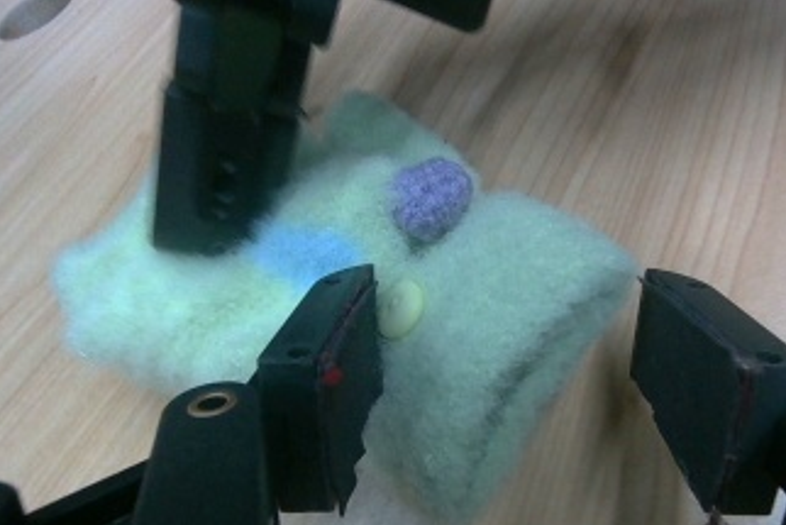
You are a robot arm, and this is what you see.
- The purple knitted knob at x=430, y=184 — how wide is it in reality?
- I'd say 1.9 centimetres.
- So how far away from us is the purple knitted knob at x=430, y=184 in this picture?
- I'd say 11.7 centimetres.
